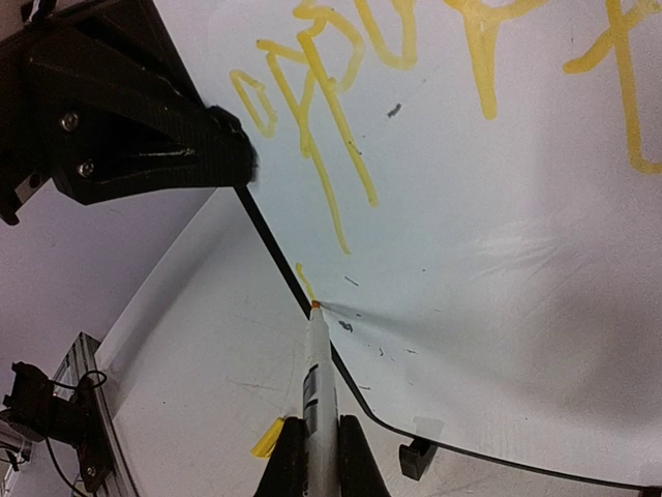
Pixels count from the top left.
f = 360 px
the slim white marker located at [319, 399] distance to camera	4 inches
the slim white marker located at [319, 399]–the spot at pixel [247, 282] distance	13 inches
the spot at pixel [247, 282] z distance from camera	16 inches
